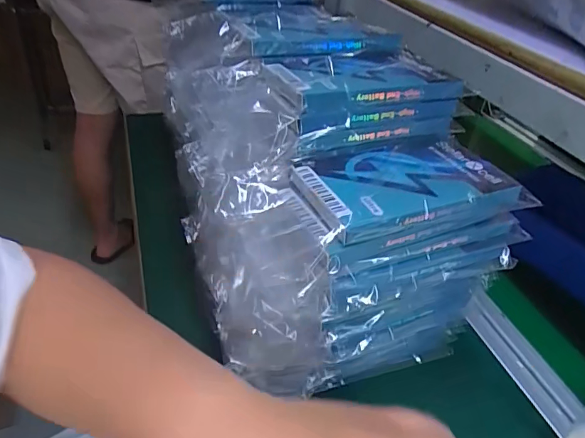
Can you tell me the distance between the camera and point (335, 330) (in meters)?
0.304

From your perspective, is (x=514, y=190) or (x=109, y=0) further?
(x=109, y=0)

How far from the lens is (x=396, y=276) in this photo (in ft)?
0.938

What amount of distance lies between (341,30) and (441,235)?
177 millimetres

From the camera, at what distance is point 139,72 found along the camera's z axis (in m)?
1.045

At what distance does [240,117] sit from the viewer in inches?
12.26

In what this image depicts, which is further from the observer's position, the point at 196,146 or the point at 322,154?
the point at 196,146

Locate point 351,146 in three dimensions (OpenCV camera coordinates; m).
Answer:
(0.042, -0.051, 0.314)

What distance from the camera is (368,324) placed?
0.308 metres

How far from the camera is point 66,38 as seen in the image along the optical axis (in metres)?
1.122

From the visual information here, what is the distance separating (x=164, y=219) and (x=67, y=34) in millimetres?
530

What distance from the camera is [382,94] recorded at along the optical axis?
0.303 metres

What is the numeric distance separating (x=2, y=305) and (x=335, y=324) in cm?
19.7

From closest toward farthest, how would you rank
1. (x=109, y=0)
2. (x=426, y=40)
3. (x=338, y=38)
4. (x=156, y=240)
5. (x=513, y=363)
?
(x=338, y=38) → (x=513, y=363) → (x=426, y=40) → (x=109, y=0) → (x=156, y=240)

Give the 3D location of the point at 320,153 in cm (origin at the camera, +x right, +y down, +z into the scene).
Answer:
(1.9, -4.5, 30.3)

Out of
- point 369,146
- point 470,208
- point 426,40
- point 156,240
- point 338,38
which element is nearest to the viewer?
point 470,208

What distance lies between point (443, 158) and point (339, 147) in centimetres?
7.2

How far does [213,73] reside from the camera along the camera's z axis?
339 millimetres

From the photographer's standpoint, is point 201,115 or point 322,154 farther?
point 201,115

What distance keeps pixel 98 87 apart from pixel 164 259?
0.501 m

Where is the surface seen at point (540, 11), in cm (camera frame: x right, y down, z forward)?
(24.0, -20.1, 43.2)

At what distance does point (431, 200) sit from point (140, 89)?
995mm

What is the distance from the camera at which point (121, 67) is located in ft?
3.575
